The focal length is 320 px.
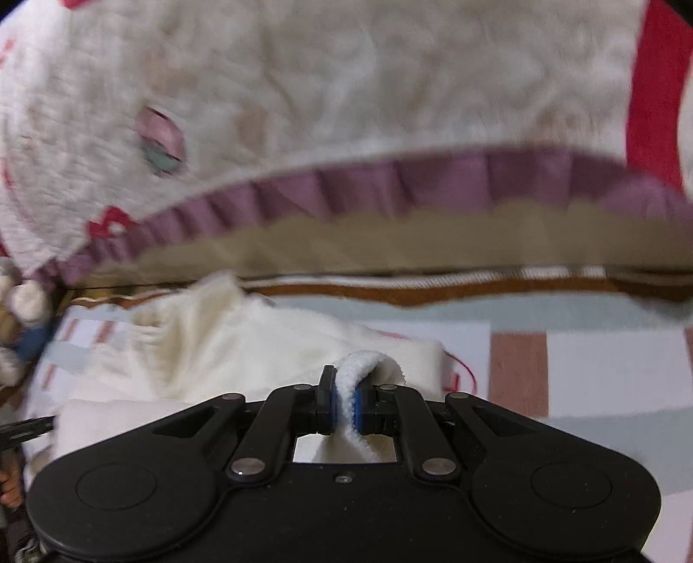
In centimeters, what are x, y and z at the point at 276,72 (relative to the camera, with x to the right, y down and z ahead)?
(-4.2, -14.6, 16.6)

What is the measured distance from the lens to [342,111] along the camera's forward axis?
0.180 m

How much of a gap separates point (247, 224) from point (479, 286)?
0.218 metres

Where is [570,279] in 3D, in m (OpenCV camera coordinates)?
(0.192, -0.020, 0.226)

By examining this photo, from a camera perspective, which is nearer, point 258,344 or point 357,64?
point 357,64

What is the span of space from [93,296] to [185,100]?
664 millimetres

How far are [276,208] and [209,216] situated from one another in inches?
3.25

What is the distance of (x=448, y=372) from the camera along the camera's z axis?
228mm

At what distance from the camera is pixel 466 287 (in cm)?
26.5

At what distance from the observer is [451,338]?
0.800 feet

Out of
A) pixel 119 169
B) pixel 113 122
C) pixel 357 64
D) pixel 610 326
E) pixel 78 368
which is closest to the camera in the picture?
pixel 357 64

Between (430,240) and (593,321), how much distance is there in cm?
15.2

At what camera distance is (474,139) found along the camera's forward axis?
0.554ft

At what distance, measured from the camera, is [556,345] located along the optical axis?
20.3 centimetres

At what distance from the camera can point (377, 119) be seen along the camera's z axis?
0.179 metres

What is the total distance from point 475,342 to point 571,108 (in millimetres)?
180

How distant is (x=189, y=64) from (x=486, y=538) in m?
0.277

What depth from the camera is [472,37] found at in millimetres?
118

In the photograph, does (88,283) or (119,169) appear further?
(88,283)

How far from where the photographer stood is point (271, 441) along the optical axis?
0.220 feet

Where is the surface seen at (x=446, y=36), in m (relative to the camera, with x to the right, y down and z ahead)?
(0.055, -0.141, 0.122)

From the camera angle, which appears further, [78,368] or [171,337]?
[78,368]

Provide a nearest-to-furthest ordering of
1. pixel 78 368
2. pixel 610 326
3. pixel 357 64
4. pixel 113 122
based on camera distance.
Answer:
pixel 357 64
pixel 610 326
pixel 113 122
pixel 78 368
